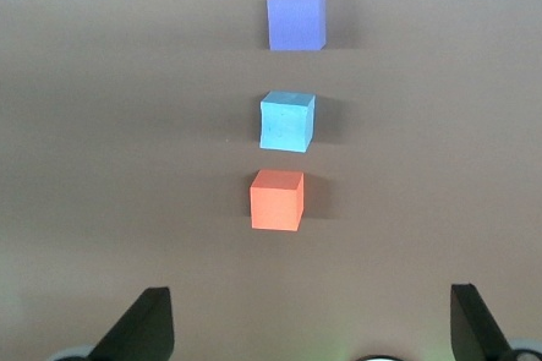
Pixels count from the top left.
From the tips of the fingers, how far is it to the sky-blue block at (286, 111) (inches)? Answer in JSON. Answer: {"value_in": 16.8}
From the tips of the fingers, how far is it to the blue block at (297, 17) (inches)? Answer in JSON. Answer: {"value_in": 16.5}
